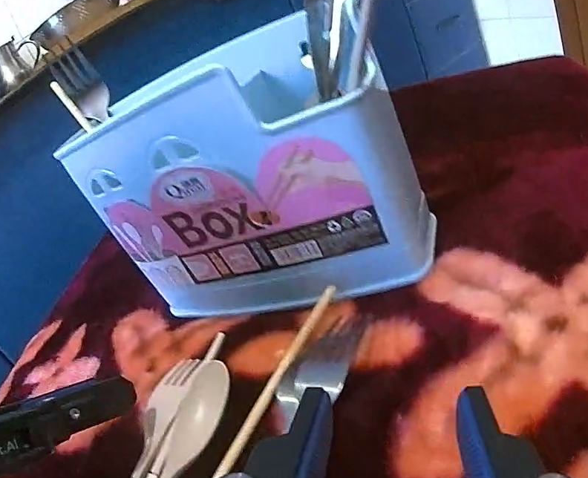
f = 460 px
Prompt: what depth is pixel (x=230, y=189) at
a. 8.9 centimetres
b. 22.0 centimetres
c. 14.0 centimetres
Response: b. 22.0 centimetres

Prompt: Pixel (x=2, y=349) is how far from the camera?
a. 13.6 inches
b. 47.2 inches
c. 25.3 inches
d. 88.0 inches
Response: c. 25.3 inches

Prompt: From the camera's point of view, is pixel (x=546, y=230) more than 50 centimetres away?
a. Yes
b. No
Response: b. No

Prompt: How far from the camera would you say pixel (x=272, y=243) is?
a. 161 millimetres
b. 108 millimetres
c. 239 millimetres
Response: c. 239 millimetres

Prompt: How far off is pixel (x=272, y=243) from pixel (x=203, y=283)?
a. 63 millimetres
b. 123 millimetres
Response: a. 63 millimetres

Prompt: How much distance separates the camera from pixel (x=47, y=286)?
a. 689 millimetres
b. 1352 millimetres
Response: a. 689 millimetres

